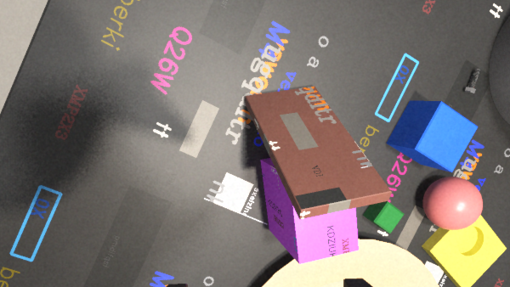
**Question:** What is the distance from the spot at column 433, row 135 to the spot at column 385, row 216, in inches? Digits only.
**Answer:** 2.9

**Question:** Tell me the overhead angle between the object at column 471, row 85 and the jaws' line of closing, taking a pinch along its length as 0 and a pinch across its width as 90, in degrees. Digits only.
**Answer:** 70

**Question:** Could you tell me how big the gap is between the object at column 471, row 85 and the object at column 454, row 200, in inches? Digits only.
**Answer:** 2.8

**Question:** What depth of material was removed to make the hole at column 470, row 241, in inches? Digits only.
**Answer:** 0.3

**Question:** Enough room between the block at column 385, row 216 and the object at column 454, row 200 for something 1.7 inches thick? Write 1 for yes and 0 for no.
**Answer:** 0

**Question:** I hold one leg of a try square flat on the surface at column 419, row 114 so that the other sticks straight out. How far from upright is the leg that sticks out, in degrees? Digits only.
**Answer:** 90

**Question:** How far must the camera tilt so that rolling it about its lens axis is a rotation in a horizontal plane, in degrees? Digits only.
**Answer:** 16

